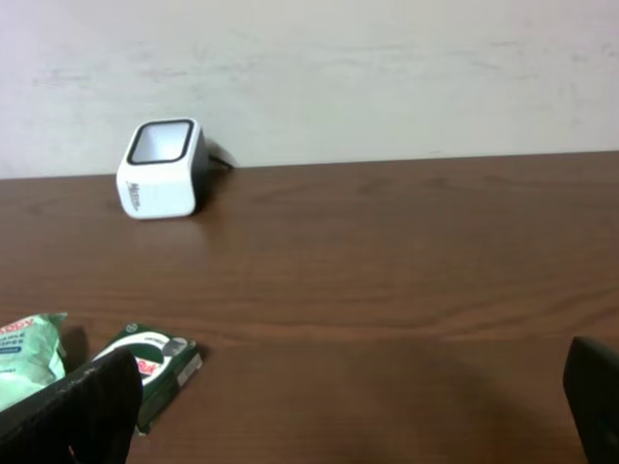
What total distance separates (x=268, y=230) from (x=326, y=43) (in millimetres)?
251

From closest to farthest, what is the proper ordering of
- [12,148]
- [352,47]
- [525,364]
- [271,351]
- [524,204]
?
[525,364] < [271,351] < [524,204] < [352,47] < [12,148]

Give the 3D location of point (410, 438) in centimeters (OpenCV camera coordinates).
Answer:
(6.0, 12.3, 24.4)

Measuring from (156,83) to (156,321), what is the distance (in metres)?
0.36

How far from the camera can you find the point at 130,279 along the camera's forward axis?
418 millimetres

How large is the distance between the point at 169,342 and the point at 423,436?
0.18 metres

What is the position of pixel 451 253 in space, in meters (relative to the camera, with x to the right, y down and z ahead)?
(0.137, 0.020, 0.392)

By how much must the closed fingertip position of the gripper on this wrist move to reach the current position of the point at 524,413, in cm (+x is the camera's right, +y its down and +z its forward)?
(12.5, 7.7, 15.2)

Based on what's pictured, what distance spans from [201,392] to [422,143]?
1.425 feet

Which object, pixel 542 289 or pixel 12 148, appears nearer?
pixel 542 289

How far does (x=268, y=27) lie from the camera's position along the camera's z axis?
1.719 feet

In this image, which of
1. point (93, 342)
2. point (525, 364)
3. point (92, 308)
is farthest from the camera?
point (92, 308)

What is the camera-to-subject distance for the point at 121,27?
54.6 centimetres

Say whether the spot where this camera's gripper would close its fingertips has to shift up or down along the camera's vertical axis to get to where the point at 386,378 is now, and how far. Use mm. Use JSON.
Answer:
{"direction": "down", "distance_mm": 66}

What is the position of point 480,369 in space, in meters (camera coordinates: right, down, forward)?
(0.117, 0.094, 0.278)

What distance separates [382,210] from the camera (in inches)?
18.66

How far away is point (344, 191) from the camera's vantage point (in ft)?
1.72

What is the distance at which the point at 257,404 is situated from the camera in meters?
0.28

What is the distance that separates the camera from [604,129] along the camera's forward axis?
0.54m

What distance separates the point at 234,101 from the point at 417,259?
0.34 m

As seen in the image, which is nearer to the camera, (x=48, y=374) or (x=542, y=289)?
(x=48, y=374)

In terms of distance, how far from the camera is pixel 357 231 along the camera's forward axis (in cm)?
44.5

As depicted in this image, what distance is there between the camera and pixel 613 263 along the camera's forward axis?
13.85 inches

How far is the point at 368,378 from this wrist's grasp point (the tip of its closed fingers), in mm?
204

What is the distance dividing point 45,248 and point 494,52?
0.58 m

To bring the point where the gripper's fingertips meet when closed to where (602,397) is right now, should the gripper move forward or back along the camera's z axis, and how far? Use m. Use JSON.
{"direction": "back", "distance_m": 0.017}

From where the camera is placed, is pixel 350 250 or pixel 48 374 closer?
pixel 48 374
